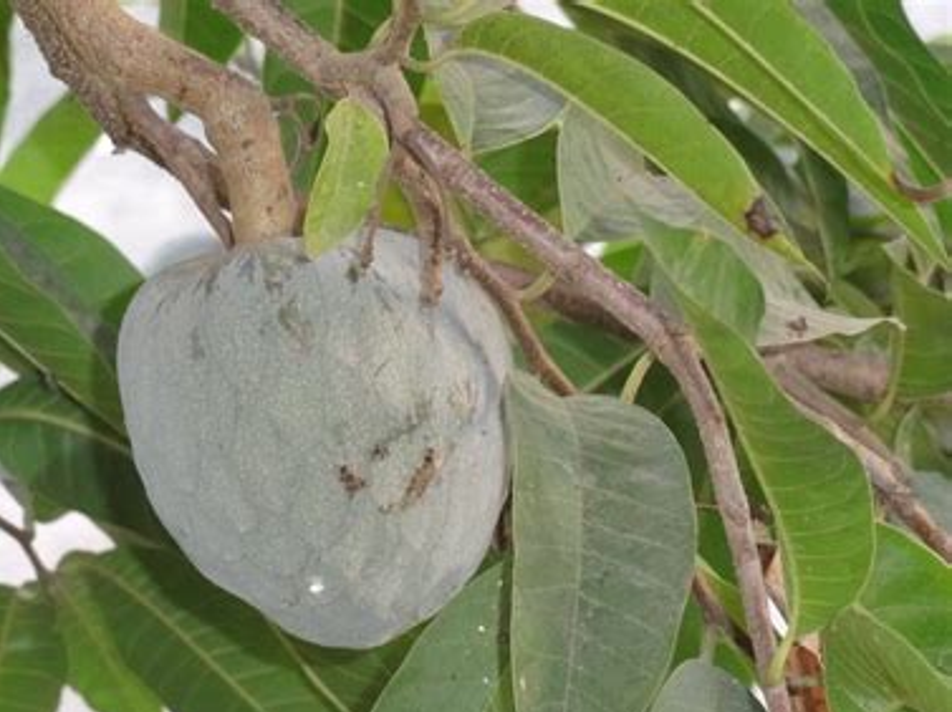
[request] How broad is the green fruit near (321, 430) (millimetres)?
[reply] 93
[request] Estimate how far from the lens the green fruit near (321, 430) is. I need it in millimetres.
[reply] 847
[request] How far is the green fruit near (321, 430) to the young leaf near (786, 465) (millimetres)?
[reply] 111
[request] What distance is the young leaf near (786, 465) from the camera at (millimetres)?
[reply] 855
